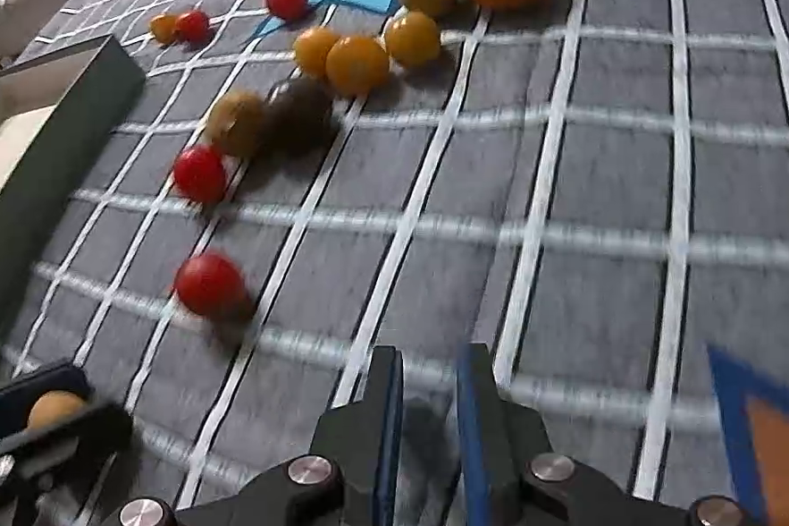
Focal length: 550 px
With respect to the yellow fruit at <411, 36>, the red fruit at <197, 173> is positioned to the left in the frame.
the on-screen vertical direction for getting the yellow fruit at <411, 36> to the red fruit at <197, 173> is down
